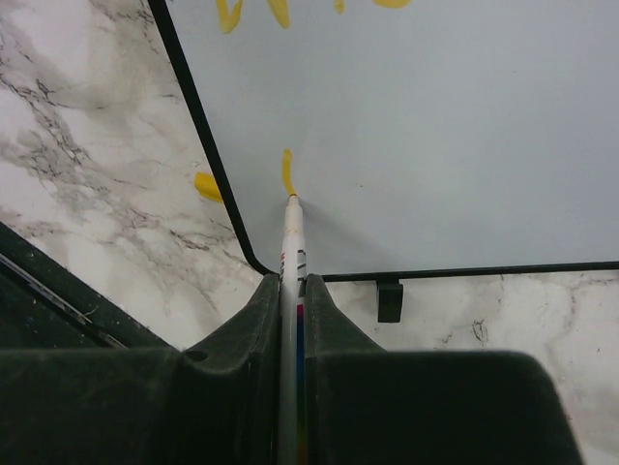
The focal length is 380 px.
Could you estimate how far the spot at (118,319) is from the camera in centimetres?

26.5

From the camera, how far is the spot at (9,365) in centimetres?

3.5

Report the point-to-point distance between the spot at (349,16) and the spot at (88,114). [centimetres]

22.0

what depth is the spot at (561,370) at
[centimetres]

22.2

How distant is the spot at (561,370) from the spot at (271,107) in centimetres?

22.1

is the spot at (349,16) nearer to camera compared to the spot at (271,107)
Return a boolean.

True

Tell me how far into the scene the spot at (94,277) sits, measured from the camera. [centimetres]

26.8

